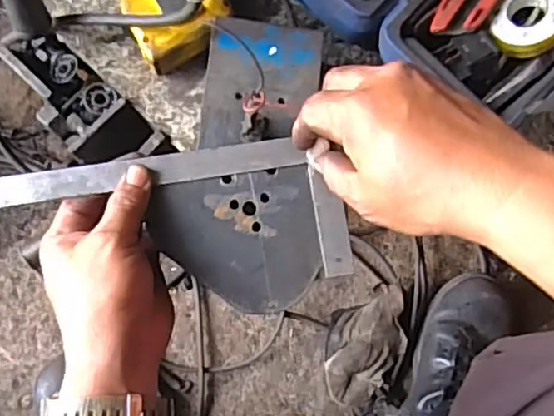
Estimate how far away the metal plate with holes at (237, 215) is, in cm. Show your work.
Edges: (239, 19), (241, 312)
Actual span ≈ 20.1 cm
Span in pixels = √((241 − 239)² + (312 − 19)²) = 293 px
Focal length ≈ 610 px
Depth = focal length × actual span / span in pixels = 610 × 20.1 / 293 = 41.8 cm
